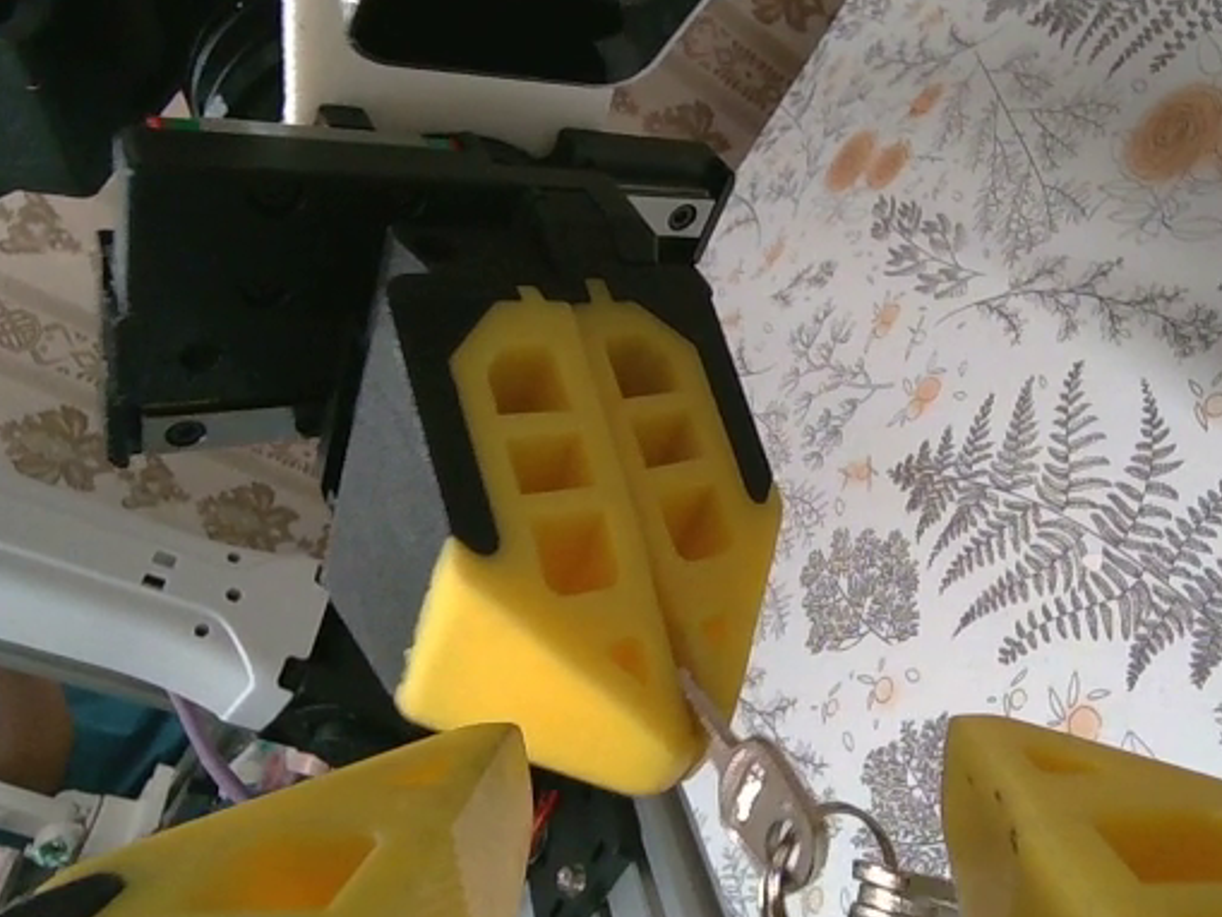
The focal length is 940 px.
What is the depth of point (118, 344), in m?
0.127
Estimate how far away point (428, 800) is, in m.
0.073
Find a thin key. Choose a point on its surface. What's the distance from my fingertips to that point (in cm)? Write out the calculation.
Where the fingertips would meet: at (736, 762), depth ≈ 9.3 cm
Thin key: at (769, 807), depth ≈ 10.2 cm
Ahead = object depth − fingertip depth = 10.2 − 9.3 = 0.9 cm
Right of the fingertips ≈ 0.4 cm
Down from the fingertips ≈ 0.8 cm
Straight-line distance = √(ahead² + right² + down²) = √(0.9² + 0.4² + 0.8²) = 1.3 cm
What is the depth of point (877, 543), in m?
0.365
